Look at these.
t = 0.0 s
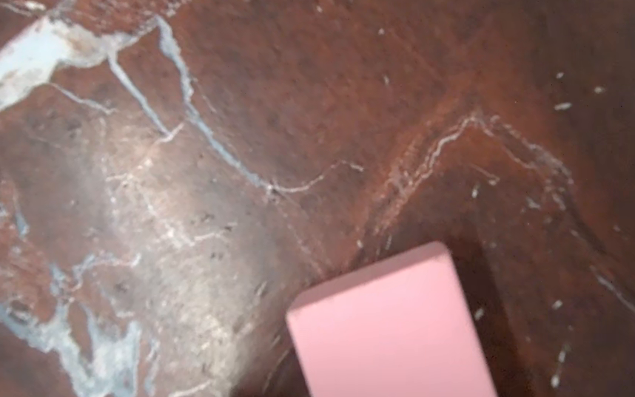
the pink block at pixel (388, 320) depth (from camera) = 8.6 cm
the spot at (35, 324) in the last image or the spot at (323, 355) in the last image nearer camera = The spot at (323, 355) in the last image
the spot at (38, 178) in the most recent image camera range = 10.9 cm
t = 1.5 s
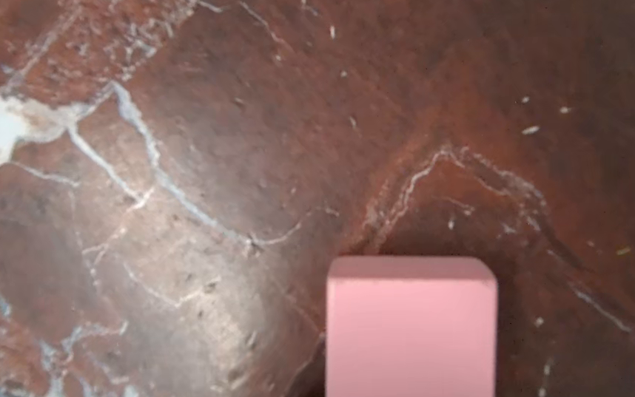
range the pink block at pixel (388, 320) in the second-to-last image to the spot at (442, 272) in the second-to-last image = 1.2 cm
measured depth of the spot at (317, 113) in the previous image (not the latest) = 10.0 cm
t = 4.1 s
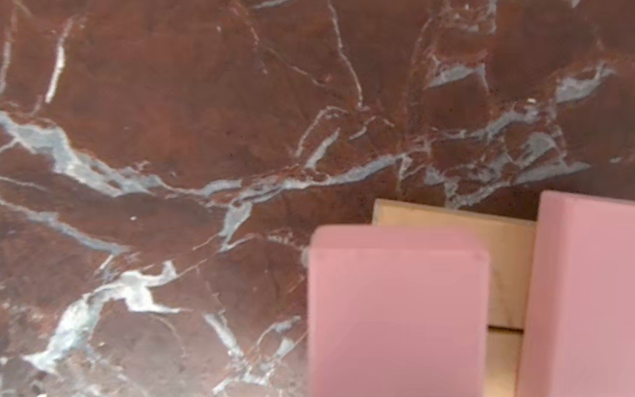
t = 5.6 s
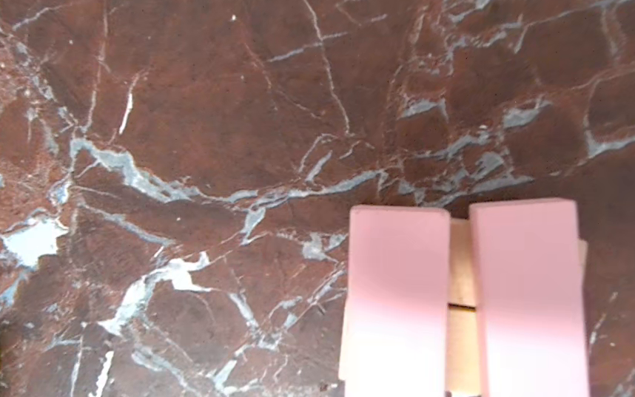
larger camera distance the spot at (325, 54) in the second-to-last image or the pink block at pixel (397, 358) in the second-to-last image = The spot at (325, 54) in the second-to-last image
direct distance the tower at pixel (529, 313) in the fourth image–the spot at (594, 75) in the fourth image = 8.3 cm
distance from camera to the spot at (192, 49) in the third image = 13.4 cm
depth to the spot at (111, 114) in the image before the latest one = 13.7 cm
